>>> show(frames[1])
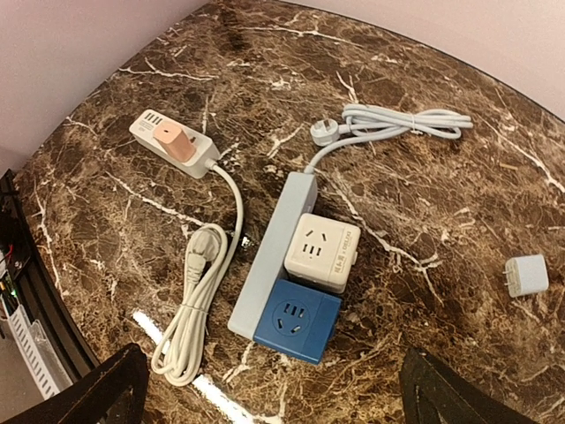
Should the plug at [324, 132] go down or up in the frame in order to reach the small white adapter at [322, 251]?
down
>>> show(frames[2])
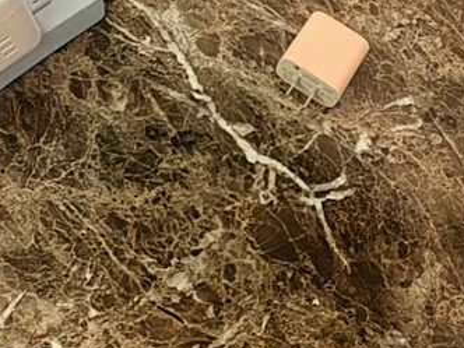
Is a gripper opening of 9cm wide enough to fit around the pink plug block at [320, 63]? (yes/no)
Yes
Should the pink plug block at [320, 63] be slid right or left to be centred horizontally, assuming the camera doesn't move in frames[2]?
left
